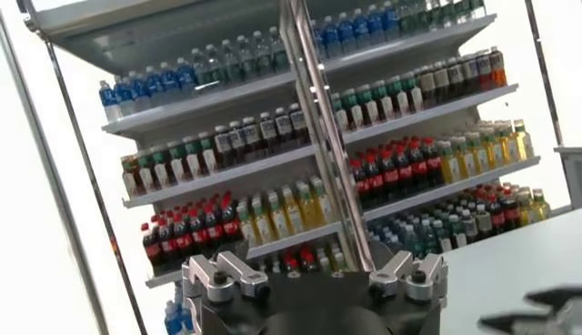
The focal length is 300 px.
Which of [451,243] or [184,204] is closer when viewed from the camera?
[451,243]

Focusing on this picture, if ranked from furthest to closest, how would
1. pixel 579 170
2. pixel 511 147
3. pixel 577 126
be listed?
1. pixel 577 126
2. pixel 511 147
3. pixel 579 170

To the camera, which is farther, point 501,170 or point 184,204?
point 184,204

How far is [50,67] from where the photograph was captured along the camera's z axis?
5.765 ft

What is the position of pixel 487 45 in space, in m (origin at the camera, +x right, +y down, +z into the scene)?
(1.202, -0.770, 1.814)

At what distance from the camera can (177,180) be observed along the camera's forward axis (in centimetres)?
129.9

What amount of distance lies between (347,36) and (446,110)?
0.558 meters

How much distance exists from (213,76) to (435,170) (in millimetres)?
1078

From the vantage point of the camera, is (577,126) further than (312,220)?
Yes

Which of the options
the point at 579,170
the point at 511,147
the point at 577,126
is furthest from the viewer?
the point at 577,126

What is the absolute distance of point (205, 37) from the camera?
4.910 ft

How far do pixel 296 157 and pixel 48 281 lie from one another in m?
1.767

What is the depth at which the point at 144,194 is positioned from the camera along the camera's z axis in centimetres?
130.0

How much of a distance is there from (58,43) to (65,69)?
68.3 centimetres

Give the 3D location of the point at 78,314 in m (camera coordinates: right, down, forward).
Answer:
(-1.330, 0.887, 1.860)

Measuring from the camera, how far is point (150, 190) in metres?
1.295

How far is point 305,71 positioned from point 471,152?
0.838 metres

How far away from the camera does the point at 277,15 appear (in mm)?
1418

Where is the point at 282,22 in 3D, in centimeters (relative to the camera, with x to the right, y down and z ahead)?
(-3.8, -64.7, 129.0)

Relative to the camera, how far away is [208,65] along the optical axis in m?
1.302

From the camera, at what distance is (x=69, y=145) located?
1.810m

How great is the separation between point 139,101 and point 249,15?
645 millimetres

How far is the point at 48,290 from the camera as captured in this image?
183.7 cm
